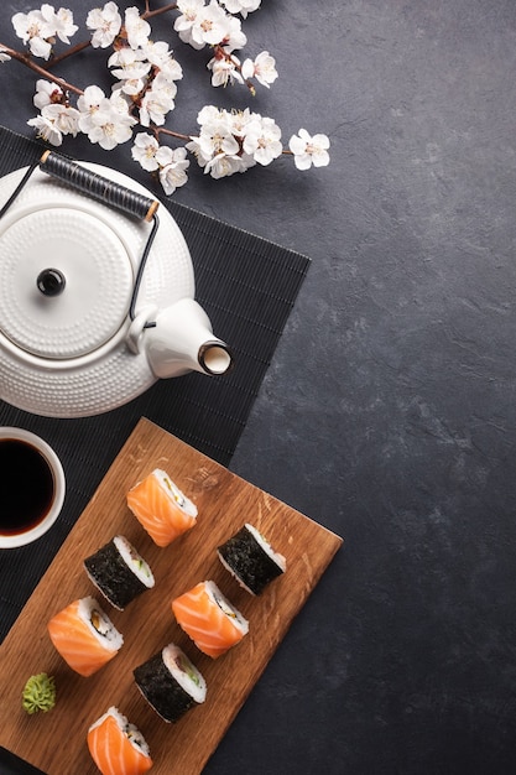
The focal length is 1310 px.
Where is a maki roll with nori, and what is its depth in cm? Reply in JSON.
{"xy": [119, 572], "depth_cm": 77.5}
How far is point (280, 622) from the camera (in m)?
0.804
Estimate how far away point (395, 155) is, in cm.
85.5
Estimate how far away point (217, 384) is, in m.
0.830
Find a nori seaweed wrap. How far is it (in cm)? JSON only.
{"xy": [171, 684], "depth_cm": 77.3}
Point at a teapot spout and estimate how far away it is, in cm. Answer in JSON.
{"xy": [184, 342], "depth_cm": 66.9}
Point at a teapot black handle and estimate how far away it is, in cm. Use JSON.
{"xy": [98, 186], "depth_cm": 68.6}
